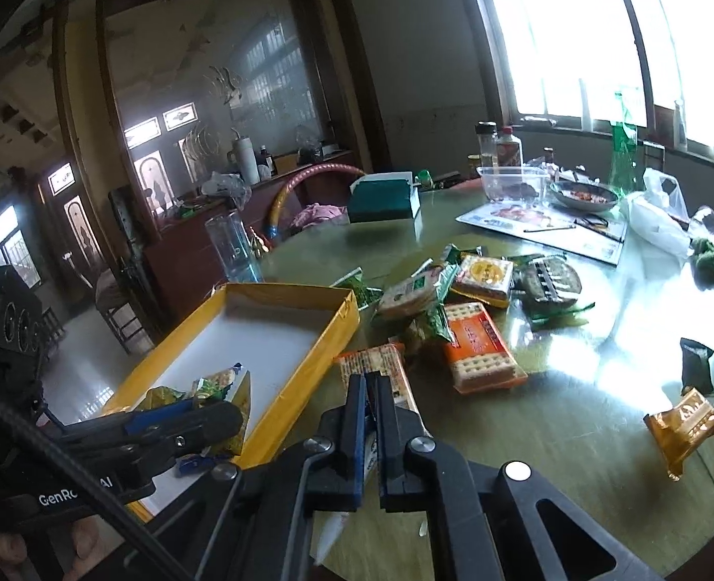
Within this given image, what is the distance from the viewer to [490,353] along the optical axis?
24.4 cm

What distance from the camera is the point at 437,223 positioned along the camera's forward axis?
0.57m

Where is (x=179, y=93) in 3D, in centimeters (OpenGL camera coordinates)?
(-87.6, 97.3, -109.0)

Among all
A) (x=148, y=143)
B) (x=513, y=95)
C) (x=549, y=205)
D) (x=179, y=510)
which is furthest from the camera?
(x=513, y=95)

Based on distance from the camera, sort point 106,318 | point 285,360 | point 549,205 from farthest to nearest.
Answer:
point 106,318
point 549,205
point 285,360

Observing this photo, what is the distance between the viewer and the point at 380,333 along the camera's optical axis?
35.5 centimetres

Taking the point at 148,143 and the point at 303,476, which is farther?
the point at 148,143

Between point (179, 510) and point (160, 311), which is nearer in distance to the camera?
point (179, 510)

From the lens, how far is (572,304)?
0.28 meters

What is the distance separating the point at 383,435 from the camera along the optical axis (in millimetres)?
84

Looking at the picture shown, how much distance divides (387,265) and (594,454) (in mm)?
385

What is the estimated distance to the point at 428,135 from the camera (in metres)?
1.69

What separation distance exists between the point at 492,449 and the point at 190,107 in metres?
1.68

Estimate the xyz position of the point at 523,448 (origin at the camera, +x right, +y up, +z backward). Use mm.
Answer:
(138, -130, -204)

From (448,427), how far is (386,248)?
13.66 inches

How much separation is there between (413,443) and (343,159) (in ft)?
5.85

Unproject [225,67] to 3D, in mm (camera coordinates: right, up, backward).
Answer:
(-698, 1173, -1194)

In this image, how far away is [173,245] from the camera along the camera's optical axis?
1159mm

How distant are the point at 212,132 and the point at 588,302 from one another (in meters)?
1.61

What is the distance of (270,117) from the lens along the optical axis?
1450mm

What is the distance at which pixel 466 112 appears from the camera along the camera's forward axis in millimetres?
1454

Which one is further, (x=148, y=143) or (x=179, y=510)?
(x=148, y=143)
